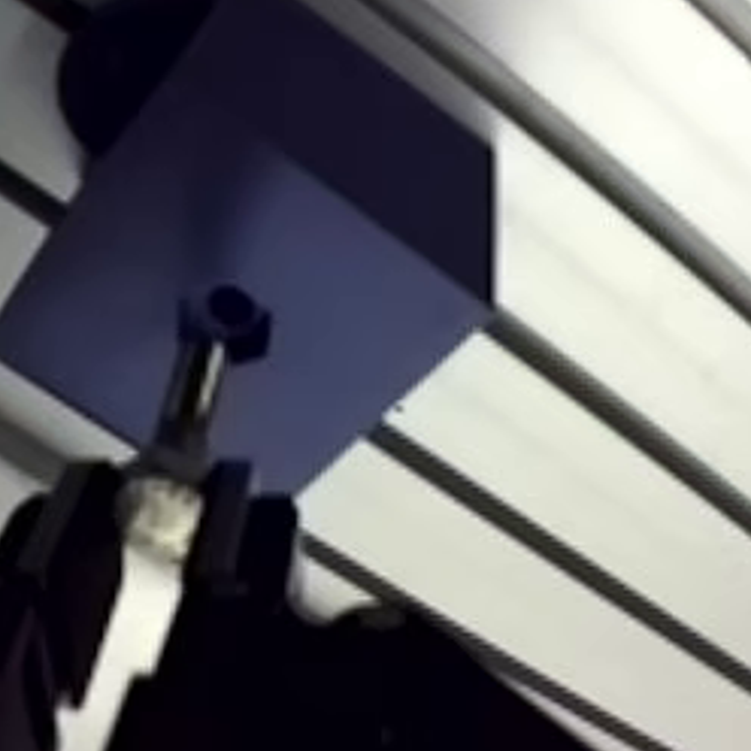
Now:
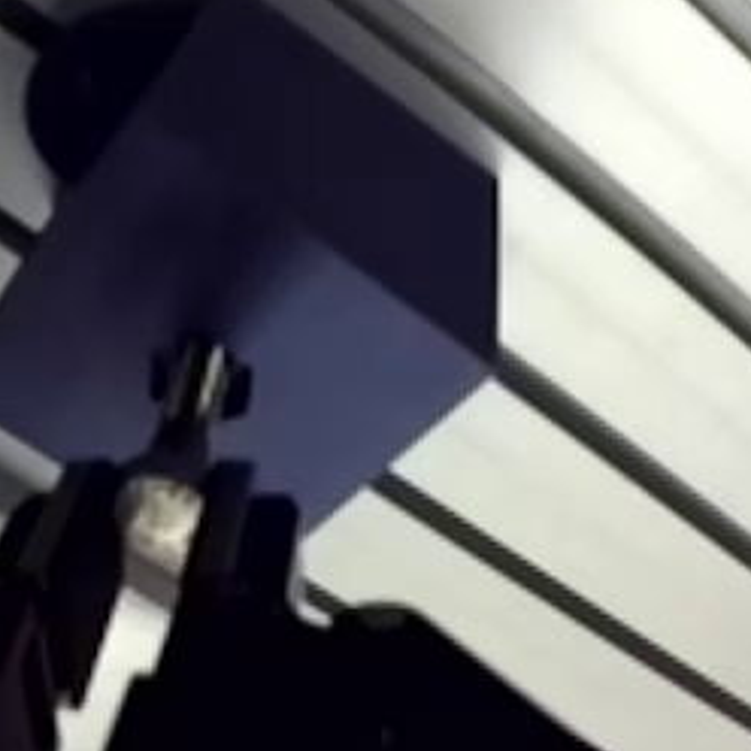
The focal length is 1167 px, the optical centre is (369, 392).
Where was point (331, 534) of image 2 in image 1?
[331, 483]
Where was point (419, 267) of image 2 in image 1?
[422, 219]
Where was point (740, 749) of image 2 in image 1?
[733, 706]
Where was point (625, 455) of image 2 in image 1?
[617, 413]
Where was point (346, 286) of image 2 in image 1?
[357, 233]
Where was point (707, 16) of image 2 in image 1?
out of view
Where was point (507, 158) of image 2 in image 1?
[502, 129]
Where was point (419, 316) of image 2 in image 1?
[423, 260]
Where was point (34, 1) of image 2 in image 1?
out of view
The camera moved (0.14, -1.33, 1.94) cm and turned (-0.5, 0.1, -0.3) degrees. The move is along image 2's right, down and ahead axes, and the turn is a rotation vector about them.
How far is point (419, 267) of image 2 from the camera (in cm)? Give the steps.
Same point in image 1: (422, 219)
Lens distortion: small
Without the rotation = (422, 219) rotated by (0.5, -0.1, 0.3) degrees = (421, 209)
Parallax in y = 209 - 267 = -58 px
Pixels from centre = 209 - 392 = -183 px
Depth = (focal length * move down - pixels from centre * move ahead) / parallax = (1167 * (-1.33) - (-183) * 1.94) / (-58) = (-1552.11 - (-355.02)) / (-58) = -1197.09 / (-58) = 20.6 cm
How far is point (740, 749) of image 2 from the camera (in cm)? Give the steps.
Same point in image 1: (733, 706)
Lens distortion: too large to triangulate
Estimated depth: about 37.2 cm
